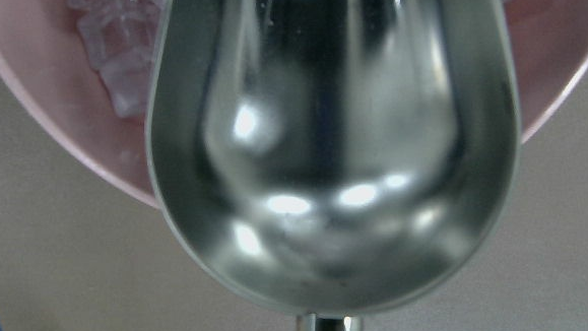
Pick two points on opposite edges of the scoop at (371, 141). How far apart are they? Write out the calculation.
Actual size ≈ 10.1 cm
Edge pixels: (147, 141), (518, 141)
Size in the image = 518 - 147 = 371 px
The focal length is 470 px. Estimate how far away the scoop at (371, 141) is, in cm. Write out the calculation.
Depth = focal length × actual size / size in the image = 470 × 10.1 / 371 = 12.8 cm
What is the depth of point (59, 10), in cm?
16.2
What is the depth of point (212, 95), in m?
0.139
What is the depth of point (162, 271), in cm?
26.4
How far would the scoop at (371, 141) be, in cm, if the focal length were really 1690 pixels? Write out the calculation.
Depth = focal length × actual size / size in the image = 1690 × 10.1 / 371 = 46.0 cm
